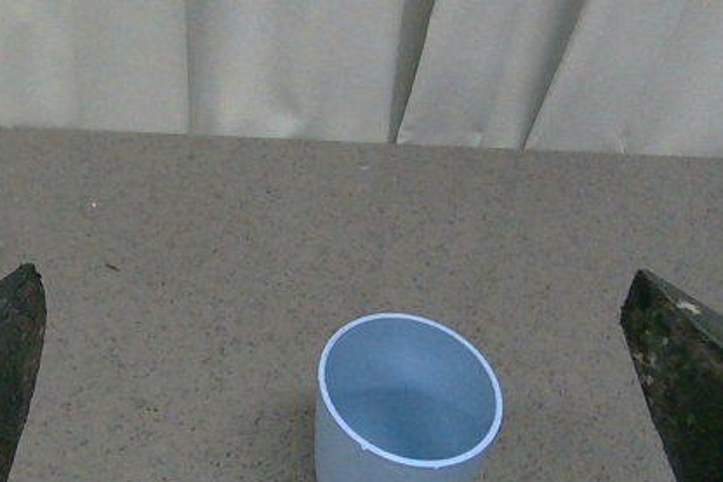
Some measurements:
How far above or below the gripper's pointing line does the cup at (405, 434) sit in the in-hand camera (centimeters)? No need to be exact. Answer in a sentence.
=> The up/down move of the end effector in its own frame that lines it up with the cup at (405, 434) is 23cm down.
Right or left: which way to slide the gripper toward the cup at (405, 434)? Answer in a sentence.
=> To bring the tool in line with the cup at (405, 434), nudge it right.
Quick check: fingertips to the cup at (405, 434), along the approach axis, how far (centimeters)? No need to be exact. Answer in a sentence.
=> The axial distance from the jaws to the cup at (405, 434) is 16cm.
